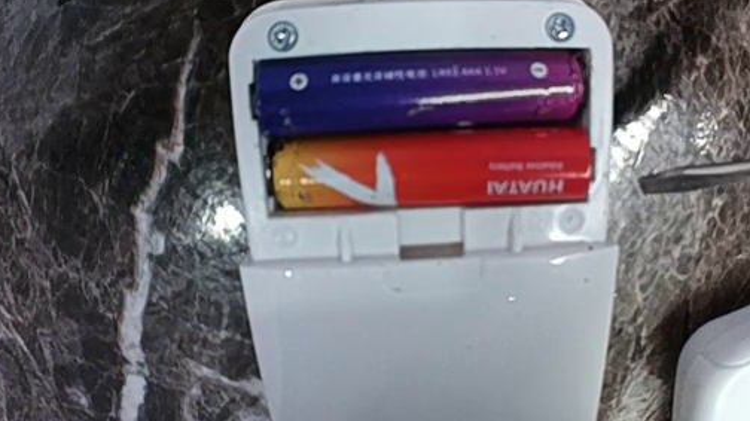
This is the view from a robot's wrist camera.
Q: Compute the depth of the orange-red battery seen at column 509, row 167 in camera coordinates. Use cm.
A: about 6.6 cm
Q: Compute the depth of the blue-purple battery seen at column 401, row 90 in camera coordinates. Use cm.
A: about 6.3 cm
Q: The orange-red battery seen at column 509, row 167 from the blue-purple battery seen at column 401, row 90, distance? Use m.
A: about 0.017 m
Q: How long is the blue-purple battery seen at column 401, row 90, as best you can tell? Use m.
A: about 0.043 m
